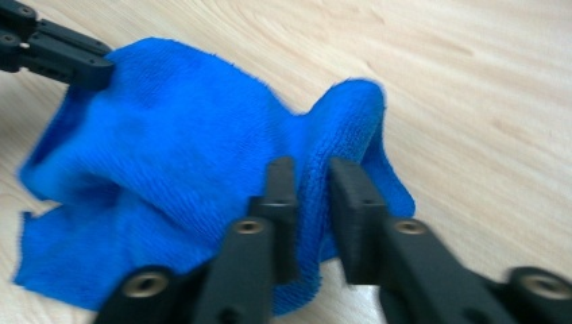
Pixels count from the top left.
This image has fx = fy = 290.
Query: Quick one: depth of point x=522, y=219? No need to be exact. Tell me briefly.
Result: In camera coordinates, point x=522, y=219 has a depth of 148 millimetres.
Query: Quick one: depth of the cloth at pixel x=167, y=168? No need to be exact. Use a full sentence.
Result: The cloth at pixel x=167, y=168 is at a depth of 124 millimetres.
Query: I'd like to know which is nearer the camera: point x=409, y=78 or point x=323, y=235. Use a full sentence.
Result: Of point x=409, y=78 and point x=323, y=235, the lower depth value goes to point x=323, y=235.
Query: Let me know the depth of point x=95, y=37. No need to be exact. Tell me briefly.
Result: Point x=95, y=37 appears at a camera distance of 269 millimetres.
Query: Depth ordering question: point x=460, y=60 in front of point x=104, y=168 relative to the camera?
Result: no
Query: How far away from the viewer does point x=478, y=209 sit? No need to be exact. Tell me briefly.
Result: Point x=478, y=209 sits 152 millimetres from the camera.
